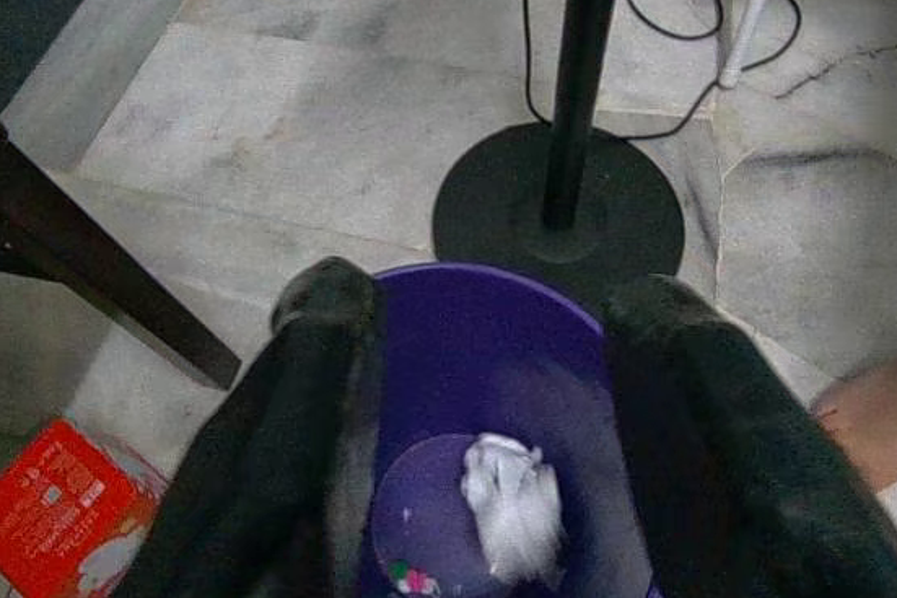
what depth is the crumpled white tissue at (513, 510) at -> about 60.7 cm
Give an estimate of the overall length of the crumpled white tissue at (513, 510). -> about 12.4 cm
